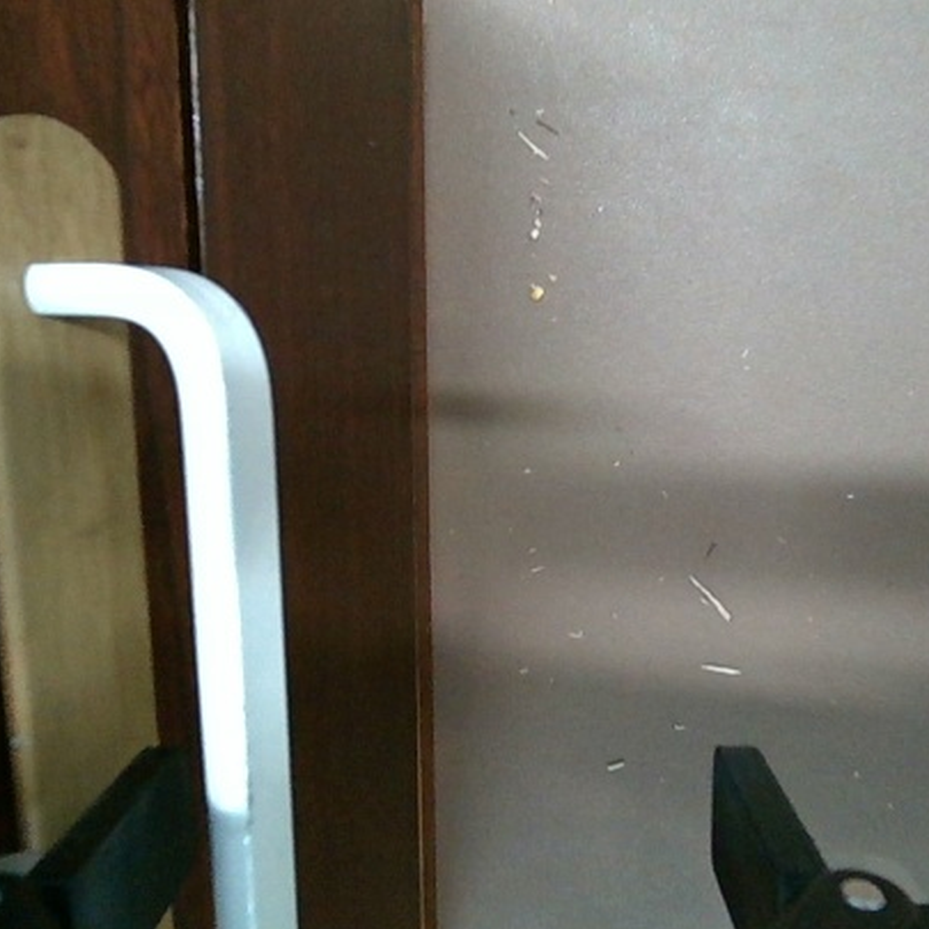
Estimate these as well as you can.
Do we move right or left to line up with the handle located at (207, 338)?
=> left
